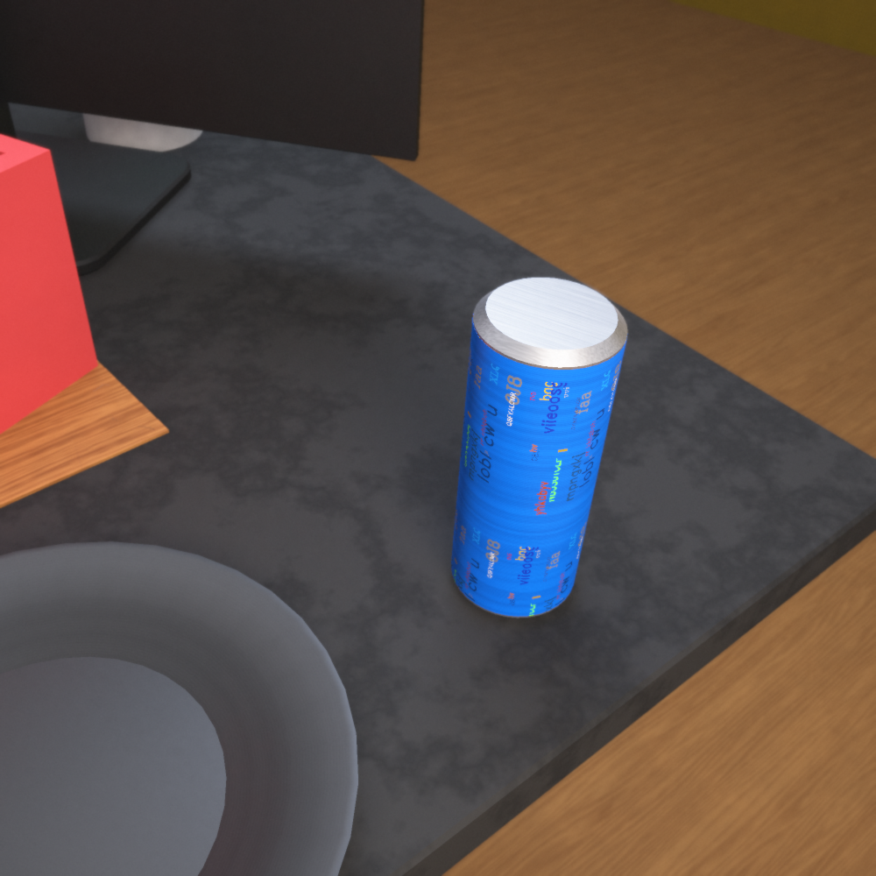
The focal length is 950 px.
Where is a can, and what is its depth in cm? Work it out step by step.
Position in the image: (533, 441)
Endpoints: (463, 432), (599, 462)
Size in pixels = √((599 - 463)² + (462 - 432)²) = 139 px
True size ≈ 5.0 cm
Distance = focal length · true size / size in pixels = 950 · 5.0 / 139 = 34.2 cm
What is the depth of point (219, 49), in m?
0.541
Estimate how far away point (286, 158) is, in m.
0.716
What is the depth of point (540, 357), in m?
0.304
